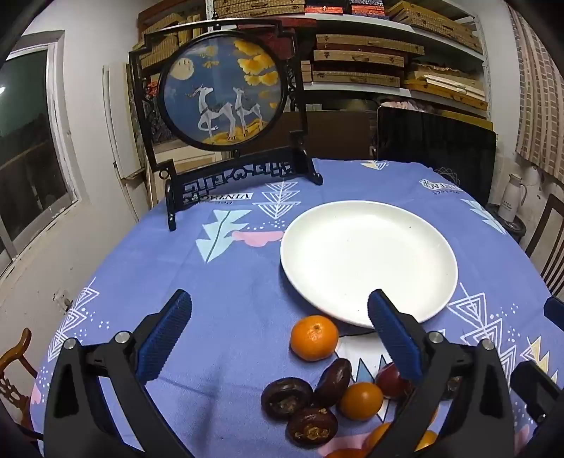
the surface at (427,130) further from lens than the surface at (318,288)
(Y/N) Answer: Y
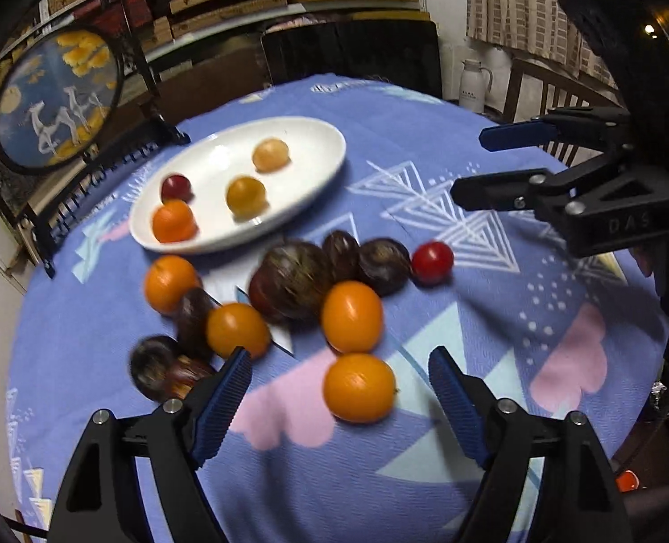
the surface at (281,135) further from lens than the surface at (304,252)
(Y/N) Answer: Y
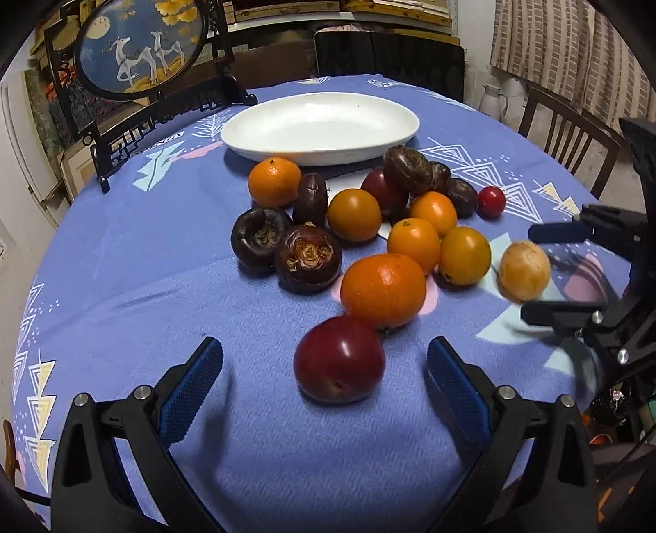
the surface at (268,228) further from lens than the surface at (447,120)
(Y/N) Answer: N
